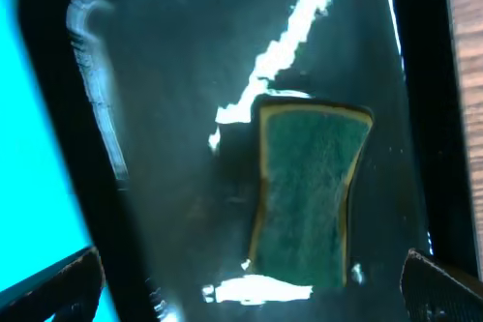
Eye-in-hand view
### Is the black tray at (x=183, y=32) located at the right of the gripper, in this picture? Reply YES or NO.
NO

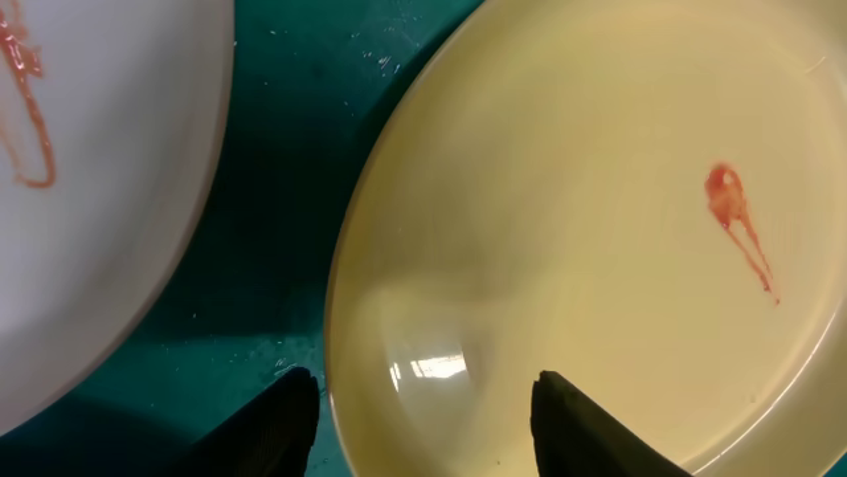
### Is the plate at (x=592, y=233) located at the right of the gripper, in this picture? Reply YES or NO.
YES

